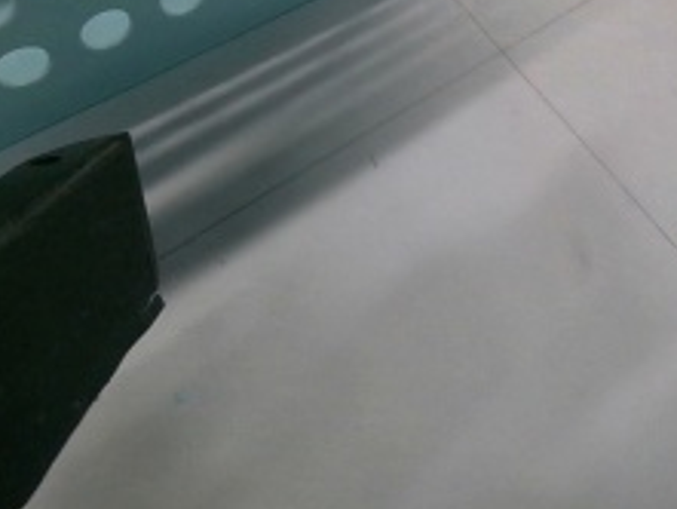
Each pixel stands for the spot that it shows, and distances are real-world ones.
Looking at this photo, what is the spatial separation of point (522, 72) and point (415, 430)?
3.28 inches

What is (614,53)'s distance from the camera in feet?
0.492

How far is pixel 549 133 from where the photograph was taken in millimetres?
142

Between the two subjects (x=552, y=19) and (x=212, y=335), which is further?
(x=552, y=19)

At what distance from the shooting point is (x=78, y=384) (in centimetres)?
7.6

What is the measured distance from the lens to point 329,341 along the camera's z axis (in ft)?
0.416

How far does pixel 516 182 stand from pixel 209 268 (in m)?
0.065

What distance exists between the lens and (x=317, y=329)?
127mm

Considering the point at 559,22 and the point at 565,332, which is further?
the point at 559,22

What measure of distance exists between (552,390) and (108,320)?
8.2cm

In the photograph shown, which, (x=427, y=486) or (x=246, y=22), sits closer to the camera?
(x=427, y=486)

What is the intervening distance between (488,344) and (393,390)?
0.020 meters

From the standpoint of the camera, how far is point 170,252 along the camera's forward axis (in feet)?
0.432

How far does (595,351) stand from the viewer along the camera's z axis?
0.415 ft

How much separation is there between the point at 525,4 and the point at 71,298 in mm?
126

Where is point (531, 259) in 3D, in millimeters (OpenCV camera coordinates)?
(40, 1, 133)

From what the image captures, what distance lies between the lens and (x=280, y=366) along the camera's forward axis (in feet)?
0.410

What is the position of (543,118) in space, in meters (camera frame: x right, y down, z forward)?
(0.046, -0.031, 0.144)

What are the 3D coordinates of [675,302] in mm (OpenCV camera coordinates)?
(70, 10, 130)

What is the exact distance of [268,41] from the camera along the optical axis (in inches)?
5.83

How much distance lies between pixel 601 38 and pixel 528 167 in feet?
0.137
